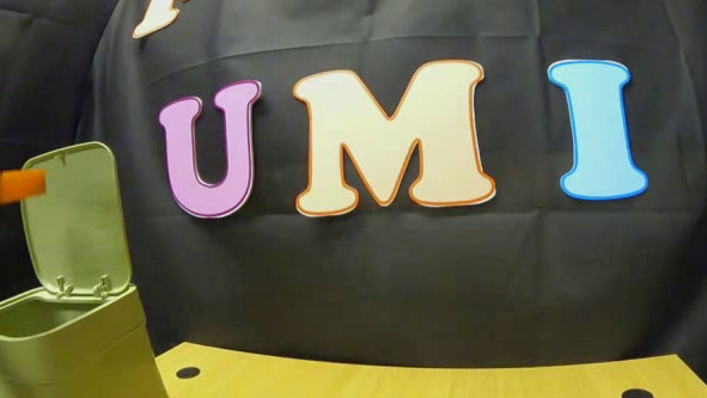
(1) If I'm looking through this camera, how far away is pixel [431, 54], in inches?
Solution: 27.1 in
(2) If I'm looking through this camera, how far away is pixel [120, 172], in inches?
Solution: 36.1 in
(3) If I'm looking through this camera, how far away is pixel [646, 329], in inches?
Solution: 21.2 in
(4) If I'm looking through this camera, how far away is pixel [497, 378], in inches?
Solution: 23.2 in
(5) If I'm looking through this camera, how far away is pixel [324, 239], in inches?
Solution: 28.7 in
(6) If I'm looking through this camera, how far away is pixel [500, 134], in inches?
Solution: 25.3 in
